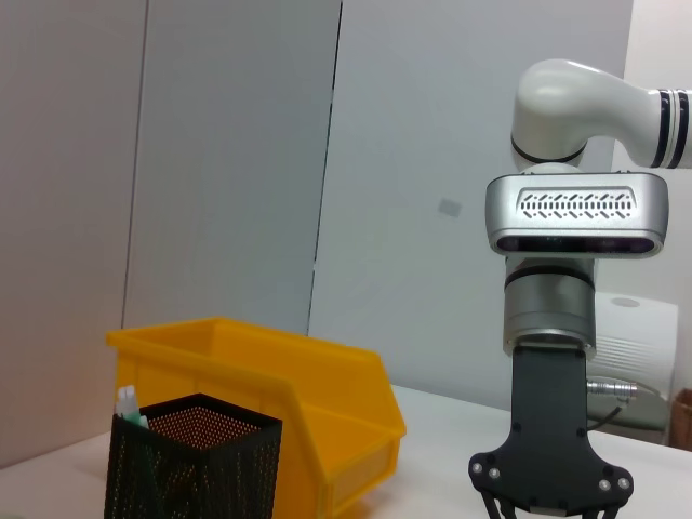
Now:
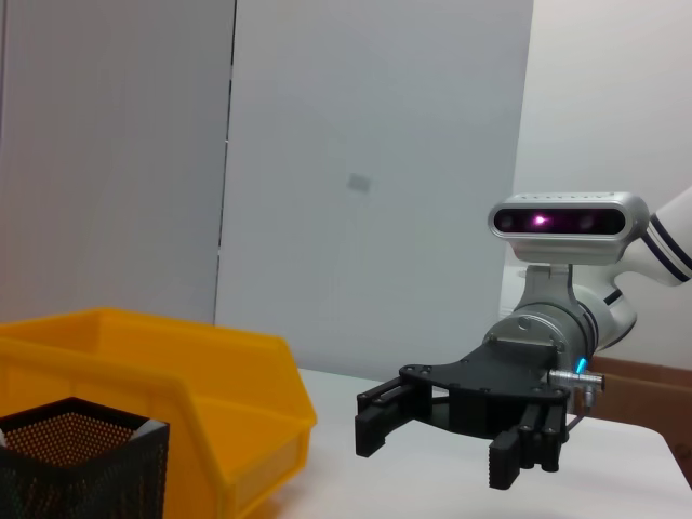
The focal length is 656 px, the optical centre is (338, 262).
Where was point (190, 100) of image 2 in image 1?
[296, 128]
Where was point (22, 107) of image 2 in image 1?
[156, 138]
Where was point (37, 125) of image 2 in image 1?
[167, 154]
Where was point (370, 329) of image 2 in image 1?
[457, 349]
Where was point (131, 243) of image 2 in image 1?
[239, 259]
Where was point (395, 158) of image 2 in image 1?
[487, 184]
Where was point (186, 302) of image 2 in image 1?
[284, 315]
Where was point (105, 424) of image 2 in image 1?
[226, 418]
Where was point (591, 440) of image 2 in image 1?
[681, 472]
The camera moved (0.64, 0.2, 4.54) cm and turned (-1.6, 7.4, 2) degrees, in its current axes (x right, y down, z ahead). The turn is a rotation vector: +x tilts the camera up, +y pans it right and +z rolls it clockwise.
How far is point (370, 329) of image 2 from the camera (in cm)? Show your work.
In image 1: (457, 349)
Lens distortion: small
With the camera's turn undone = (457, 349) rotated by (1.6, -7.4, -2) degrees = (373, 327)
Disparity in x = 373 - 370 = 3 px, too small to triangulate
Depth by eye ~ 91.0 cm
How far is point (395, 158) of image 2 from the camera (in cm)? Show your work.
In image 1: (487, 184)
Lens distortion: small
With the camera's turn undone = (487, 184) rotated by (1.6, -7.4, -2) degrees = (397, 163)
Disparity in y = 163 - 158 = 5 px, too small to triangulate
Depth by eye ~ 88.4 cm
